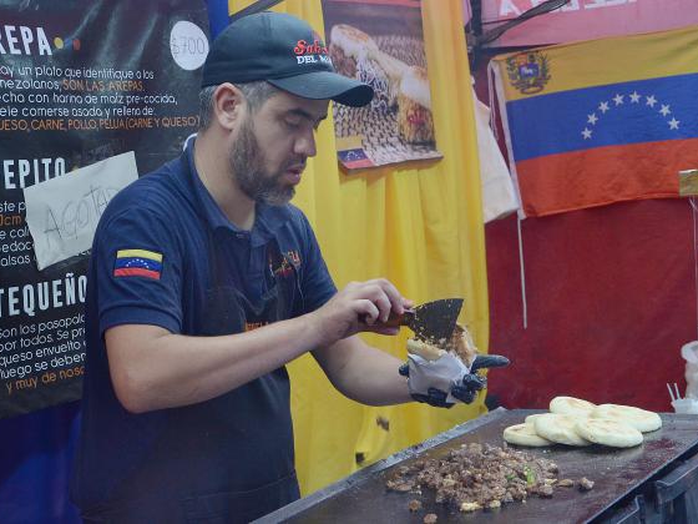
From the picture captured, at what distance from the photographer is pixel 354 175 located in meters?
4.73

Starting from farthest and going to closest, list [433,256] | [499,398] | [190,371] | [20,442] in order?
1. [499,398]
2. [433,256]
3. [20,442]
4. [190,371]

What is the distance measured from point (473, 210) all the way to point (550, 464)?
10.6 ft

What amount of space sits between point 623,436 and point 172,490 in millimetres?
1256

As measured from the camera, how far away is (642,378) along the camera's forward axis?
243 inches

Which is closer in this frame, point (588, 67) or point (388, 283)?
point (388, 283)

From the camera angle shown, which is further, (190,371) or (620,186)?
(620,186)

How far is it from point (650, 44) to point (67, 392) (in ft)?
13.7

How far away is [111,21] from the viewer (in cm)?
327

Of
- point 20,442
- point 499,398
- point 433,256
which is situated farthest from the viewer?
point 499,398

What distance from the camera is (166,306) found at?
217 cm

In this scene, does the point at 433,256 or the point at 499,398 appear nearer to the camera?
the point at 433,256

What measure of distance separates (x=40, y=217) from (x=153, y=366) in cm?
112

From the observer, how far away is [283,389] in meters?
2.61

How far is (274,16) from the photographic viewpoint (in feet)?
8.05

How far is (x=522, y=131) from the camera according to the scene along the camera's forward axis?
20.7ft

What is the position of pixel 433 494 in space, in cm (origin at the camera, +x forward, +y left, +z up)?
(236, -20, -55)

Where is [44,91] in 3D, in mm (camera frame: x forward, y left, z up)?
(3028, 920, 514)

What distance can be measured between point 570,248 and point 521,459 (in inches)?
156

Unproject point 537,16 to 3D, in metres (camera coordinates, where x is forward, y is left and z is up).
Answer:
(6.08, -1.15, 1.49)

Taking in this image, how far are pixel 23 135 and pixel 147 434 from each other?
1.14m

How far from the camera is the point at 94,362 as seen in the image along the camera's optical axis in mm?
2316

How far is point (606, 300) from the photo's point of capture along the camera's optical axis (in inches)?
248
